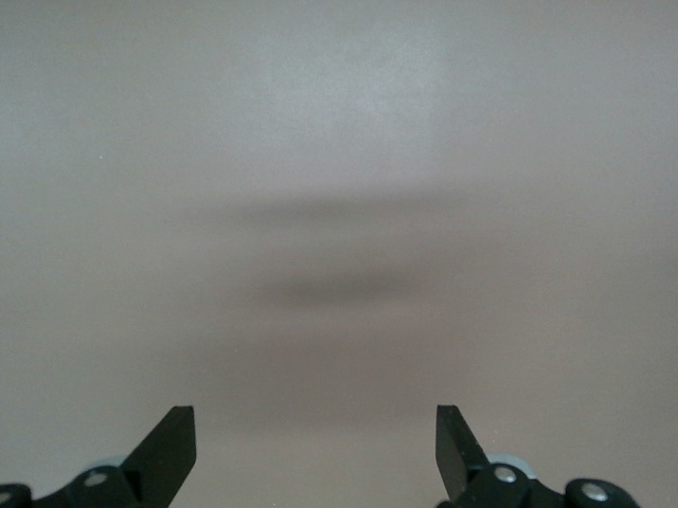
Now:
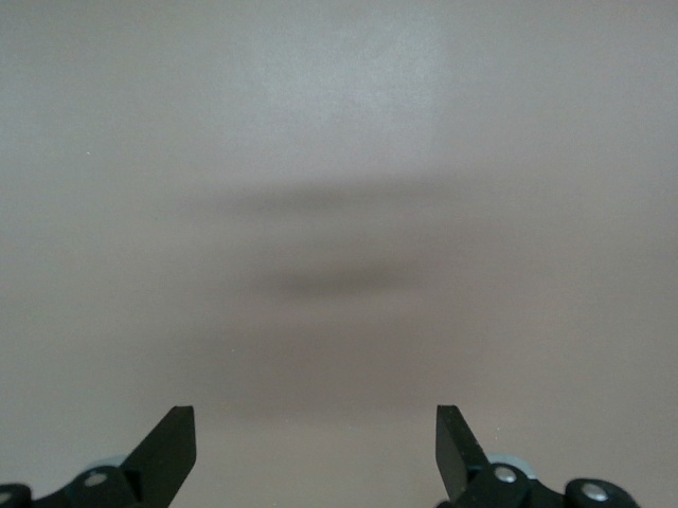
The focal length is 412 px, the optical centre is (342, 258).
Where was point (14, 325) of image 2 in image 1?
[23, 324]
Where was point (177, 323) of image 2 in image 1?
[182, 324]
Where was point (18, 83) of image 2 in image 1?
[36, 90]
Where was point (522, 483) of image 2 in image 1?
on the gripper
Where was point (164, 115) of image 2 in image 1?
[174, 122]
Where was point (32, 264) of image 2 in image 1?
[43, 264]
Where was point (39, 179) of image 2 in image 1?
[52, 182]
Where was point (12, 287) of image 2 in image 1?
[22, 287]
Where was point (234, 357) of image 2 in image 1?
[237, 358]
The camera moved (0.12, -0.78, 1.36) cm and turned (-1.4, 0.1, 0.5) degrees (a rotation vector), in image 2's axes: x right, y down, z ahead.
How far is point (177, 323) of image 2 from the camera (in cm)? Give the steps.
Same point in image 1: (182, 324)
Lens distortion: small
With the camera's turn undone = (182, 324) rotated by (1.4, -0.1, -0.5) degrees = (182, 315)
Parallax in y = 315 - 323 = -8 px, too small to triangulate
Depth by eye ≈ 51.0 cm
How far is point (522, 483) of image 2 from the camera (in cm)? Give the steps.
Same point in image 1: it moves with the camera, so can't triangulate
Depth by eye ≈ 10.0 cm
